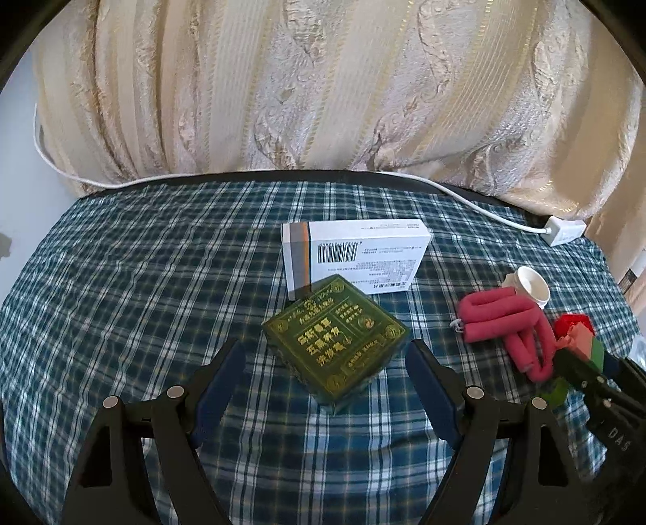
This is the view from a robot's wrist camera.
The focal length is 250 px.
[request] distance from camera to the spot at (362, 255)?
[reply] 6.5 in.
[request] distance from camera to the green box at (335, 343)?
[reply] 5.3 in.
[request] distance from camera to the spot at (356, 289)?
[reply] 6.4 in.
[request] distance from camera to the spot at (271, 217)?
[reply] 10.6 in.
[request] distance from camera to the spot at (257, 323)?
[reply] 7.0 in.
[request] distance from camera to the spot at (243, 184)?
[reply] 12.7 in.
